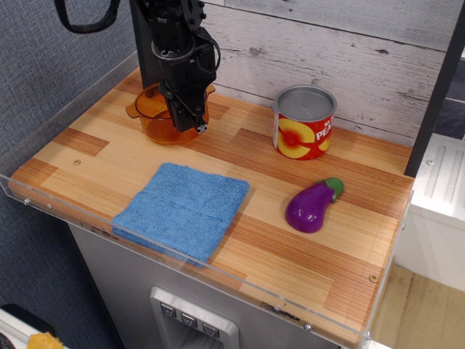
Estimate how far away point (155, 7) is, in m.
0.378
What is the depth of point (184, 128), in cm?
47.9
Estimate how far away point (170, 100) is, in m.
0.472
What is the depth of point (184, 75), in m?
0.422
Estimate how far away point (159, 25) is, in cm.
37.8
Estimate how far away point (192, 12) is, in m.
0.374
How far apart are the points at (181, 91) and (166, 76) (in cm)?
2.4
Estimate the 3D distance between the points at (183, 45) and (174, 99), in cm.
9.0
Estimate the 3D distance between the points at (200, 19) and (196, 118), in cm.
9.0
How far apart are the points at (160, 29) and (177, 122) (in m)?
0.109
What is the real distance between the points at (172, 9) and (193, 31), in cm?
2.5
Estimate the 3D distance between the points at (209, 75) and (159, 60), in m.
0.060
